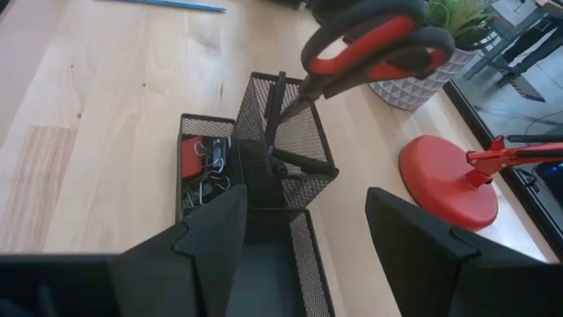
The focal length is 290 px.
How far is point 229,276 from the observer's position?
8.4cm

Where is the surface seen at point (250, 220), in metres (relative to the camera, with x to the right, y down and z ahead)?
(-0.028, 0.056, 0.250)

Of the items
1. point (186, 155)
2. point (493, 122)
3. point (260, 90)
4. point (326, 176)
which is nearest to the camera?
point (326, 176)

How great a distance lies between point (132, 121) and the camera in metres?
0.283

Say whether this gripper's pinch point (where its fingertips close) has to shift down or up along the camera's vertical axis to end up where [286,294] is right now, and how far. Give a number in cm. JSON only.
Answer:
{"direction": "down", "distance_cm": 9.8}

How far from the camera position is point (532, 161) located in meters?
0.344

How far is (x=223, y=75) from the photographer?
373 millimetres

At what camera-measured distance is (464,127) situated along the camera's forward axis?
54.1 cm

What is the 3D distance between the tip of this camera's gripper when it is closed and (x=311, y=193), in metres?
0.110

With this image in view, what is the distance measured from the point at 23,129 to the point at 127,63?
127 mm

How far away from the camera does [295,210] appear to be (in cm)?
24.5

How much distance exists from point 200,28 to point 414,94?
350mm

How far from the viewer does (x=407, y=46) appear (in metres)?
0.143

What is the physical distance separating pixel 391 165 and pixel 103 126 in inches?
13.80

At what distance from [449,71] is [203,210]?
46.8 centimetres

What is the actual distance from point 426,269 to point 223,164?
21.5 centimetres

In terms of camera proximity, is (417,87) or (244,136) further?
(417,87)

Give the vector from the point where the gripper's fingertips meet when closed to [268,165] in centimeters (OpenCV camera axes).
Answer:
(-2.0, -1.3, 9.3)

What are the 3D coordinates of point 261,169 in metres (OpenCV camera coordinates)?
(-0.015, 0.009, 0.212)

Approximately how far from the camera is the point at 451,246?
6.3 centimetres

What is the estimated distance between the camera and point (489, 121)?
267.8cm

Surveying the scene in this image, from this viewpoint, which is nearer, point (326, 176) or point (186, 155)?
point (326, 176)

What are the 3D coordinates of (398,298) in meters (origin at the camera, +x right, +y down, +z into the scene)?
(0.035, 0.042, 0.084)

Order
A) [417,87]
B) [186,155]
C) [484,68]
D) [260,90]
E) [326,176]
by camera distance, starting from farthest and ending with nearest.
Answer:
1. [484,68]
2. [417,87]
3. [186,155]
4. [260,90]
5. [326,176]

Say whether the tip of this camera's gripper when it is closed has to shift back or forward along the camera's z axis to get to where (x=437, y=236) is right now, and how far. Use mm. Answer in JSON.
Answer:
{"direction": "back", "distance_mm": 42}

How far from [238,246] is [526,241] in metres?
0.493
